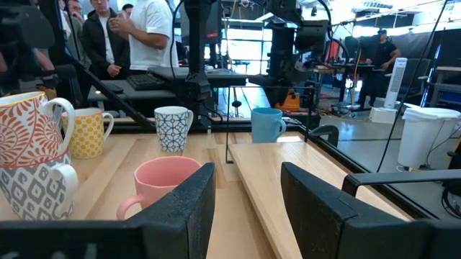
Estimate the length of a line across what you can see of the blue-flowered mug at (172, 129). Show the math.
Actual size ≈ 8.0 cm
Endpoints: (156, 129), (189, 129)
Apparent size = 189 - 156 = 33 px
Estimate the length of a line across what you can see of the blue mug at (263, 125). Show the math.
Actual size ≈ 8.9 cm
Endpoints: (251, 125), (285, 125)
Apparent size = 285 - 251 = 34 px
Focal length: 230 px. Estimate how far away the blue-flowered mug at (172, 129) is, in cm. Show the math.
Depth = focal length × actual size / apparent size = 230 × 8.0 / 33 = 55.8 cm
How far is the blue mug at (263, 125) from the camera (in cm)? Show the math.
Depth = focal length × actual size / apparent size = 230 × 8.9 / 34 = 60.2 cm
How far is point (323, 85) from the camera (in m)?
4.956
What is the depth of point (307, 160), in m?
0.487
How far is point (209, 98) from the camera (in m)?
0.751
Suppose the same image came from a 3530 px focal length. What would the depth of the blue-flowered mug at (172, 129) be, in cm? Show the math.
Depth = focal length × actual size / apparent size = 3530 × 8.0 / 33 = 855.8 cm
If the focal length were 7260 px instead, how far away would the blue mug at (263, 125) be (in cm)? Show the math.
Depth = focal length × actual size / apparent size = 7260 × 8.9 / 34 = 1900.4 cm
